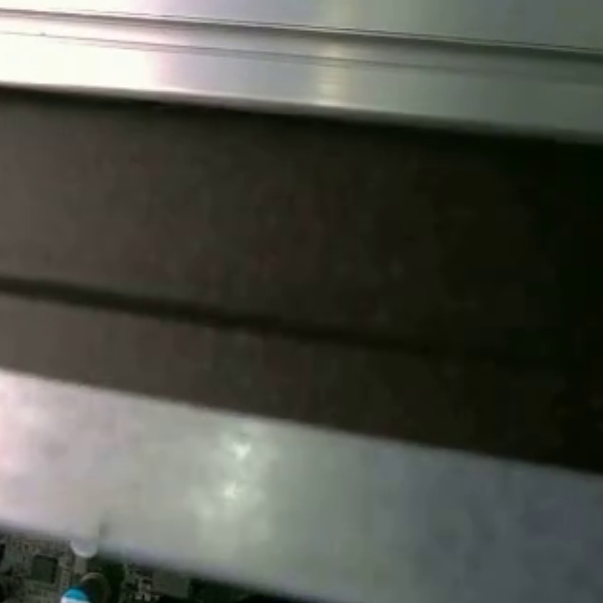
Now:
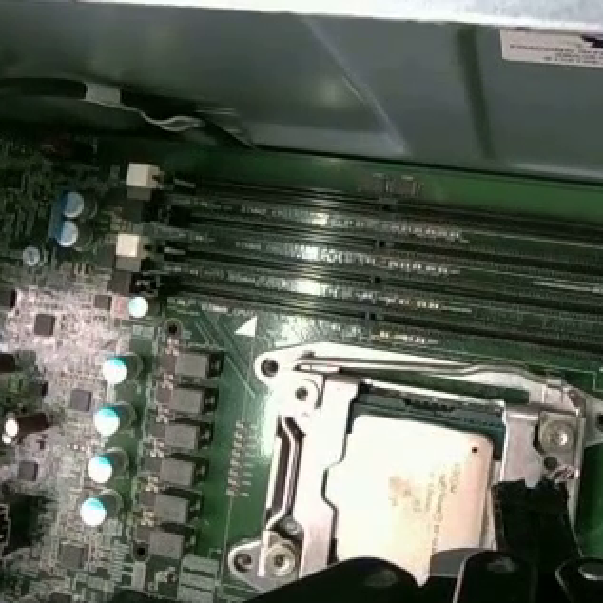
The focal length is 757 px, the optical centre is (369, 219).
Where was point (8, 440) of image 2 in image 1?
out of view
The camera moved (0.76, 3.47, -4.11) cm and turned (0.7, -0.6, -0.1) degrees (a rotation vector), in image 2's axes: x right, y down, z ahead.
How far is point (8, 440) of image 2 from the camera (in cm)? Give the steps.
Match in image 1: out of view, so can't triangulate
Depth ≈ 22.7 cm
